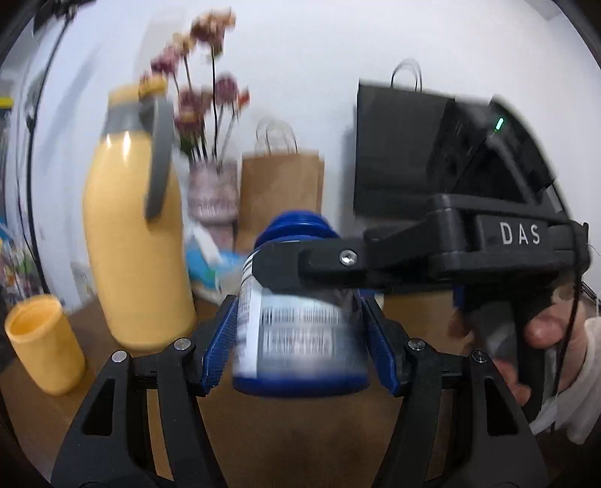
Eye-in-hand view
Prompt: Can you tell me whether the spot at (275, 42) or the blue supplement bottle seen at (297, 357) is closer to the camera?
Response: The blue supplement bottle seen at (297, 357).

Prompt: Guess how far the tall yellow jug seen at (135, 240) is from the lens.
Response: Approx. 192 mm.

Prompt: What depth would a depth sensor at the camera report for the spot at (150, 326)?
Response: Approx. 216 mm.

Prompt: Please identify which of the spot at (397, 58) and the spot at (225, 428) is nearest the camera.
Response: The spot at (225, 428).

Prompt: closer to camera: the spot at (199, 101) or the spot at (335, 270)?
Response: The spot at (335, 270).

